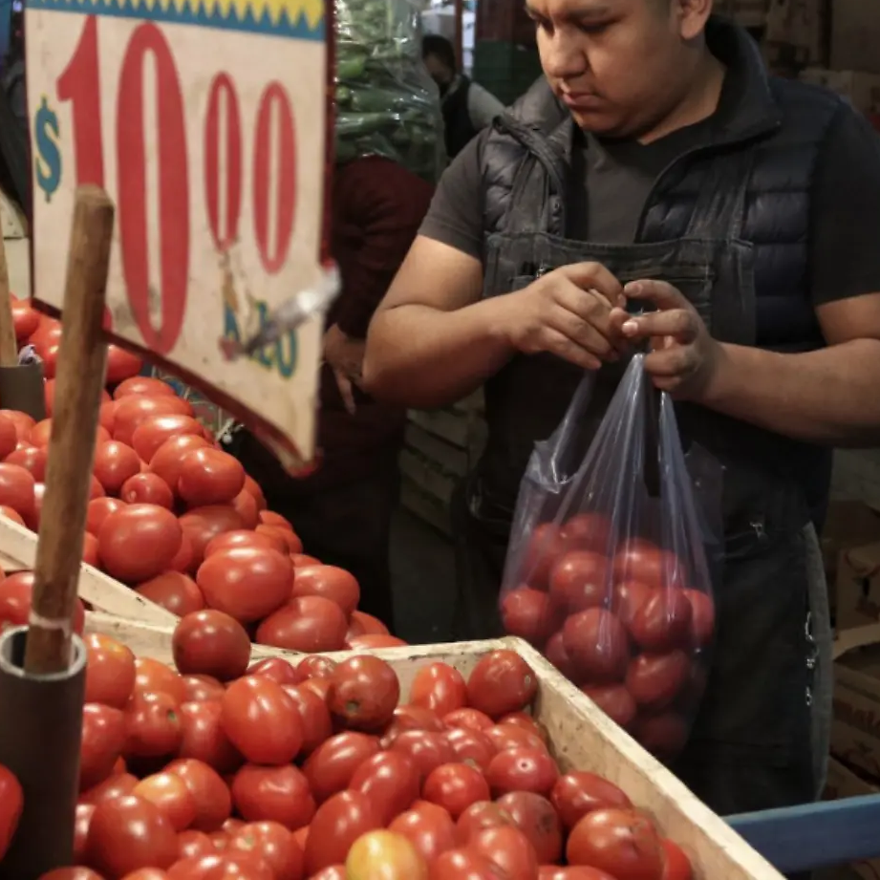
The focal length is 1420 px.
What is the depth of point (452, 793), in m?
1.569
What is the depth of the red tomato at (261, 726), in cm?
160.6
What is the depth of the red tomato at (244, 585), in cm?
200.2
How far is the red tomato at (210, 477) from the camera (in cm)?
231.6
